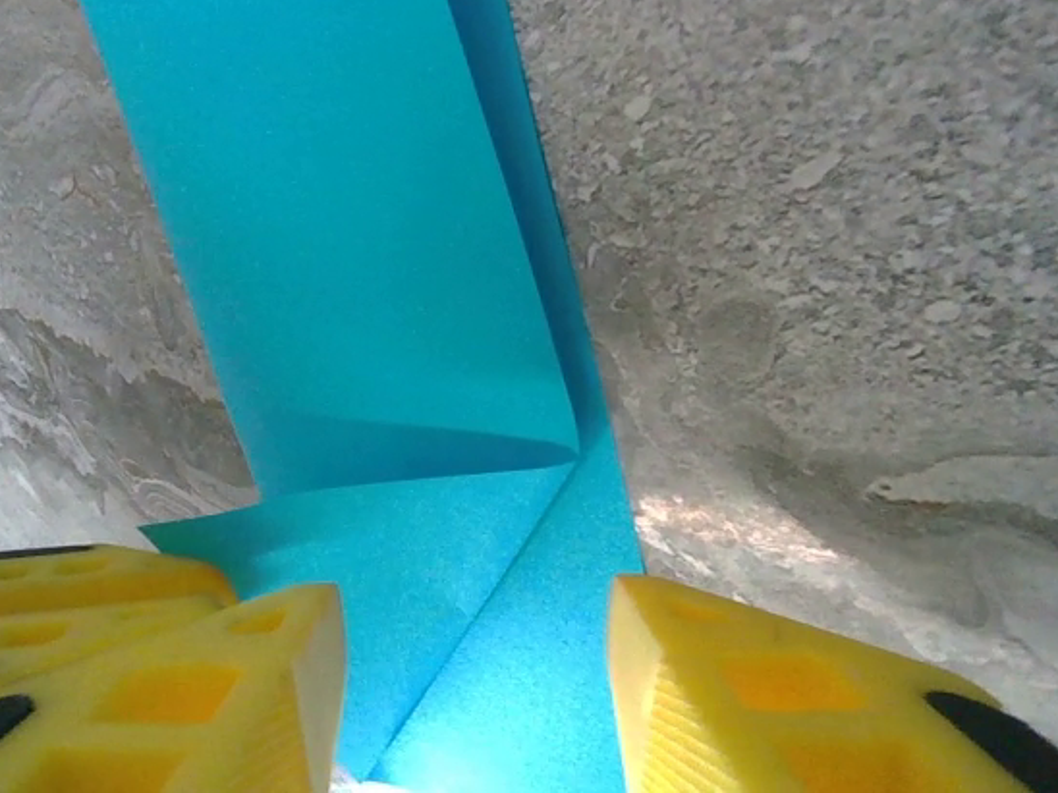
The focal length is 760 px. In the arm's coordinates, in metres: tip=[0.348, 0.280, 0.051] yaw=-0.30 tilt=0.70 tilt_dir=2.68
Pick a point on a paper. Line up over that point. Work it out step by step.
Paper: at (302, 26)
Spot straight below the gripper: (611, 502)
Offset right in the image: about -0.059 m
Offset up in the image: about 0.071 m
Image right, in the arm's axes = (cos(yaw), sin(yaw)) = (cos(-0.30), sin(-0.30)) = (0.955, -0.296)
Image up, in the arm's axes = (-sin(yaw), cos(yaw)) = (0.296, 0.955)
Move = offset right * image right + offset up * image up = -0.059 * (0.955, -0.296) + 0.071 * (0.296, 0.955) = (-0.035, 0.085) m
New position = tip + move = (0.348, 0.280) + (-0.035, 0.085) = (0.313, 0.365) m
Length of the move = sqrt((-0.035)^2 + 0.085^2) = 0.092 m
Lined up before the move (within 0.02 m)? 0.092 >= 0.02, so no
